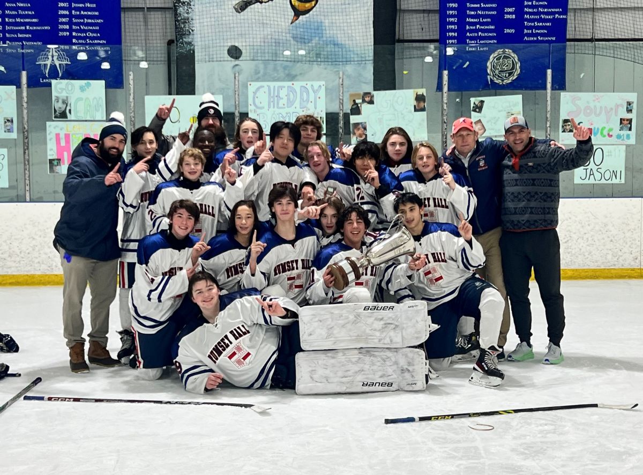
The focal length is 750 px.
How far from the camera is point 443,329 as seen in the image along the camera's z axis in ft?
12.9

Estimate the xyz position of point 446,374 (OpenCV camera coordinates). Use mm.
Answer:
(646, 712, 3881)

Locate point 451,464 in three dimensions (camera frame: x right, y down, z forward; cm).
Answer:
(44, 77, 255)

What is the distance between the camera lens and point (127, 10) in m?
9.25

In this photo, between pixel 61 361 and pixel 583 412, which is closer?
pixel 583 412

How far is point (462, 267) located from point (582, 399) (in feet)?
2.92

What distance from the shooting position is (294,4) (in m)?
8.50

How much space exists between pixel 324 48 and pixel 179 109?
5.52ft

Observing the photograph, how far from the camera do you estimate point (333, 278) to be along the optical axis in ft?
11.7

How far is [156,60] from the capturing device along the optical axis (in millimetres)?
7352

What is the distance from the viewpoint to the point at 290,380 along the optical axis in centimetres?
357

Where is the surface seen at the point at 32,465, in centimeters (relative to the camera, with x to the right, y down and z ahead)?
(-99, 78, 257)

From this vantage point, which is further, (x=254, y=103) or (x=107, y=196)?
(x=254, y=103)

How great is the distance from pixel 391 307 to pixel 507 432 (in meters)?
0.85

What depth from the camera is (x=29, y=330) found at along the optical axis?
511 cm

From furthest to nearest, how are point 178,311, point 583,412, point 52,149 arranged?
point 52,149
point 178,311
point 583,412

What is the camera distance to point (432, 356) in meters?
3.96

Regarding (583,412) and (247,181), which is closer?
(583,412)

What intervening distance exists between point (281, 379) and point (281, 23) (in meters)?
5.73

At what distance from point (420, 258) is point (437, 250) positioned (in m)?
0.24

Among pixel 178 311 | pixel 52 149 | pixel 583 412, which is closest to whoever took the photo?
pixel 583 412

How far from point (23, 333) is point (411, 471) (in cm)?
344

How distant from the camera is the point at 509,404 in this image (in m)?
3.28
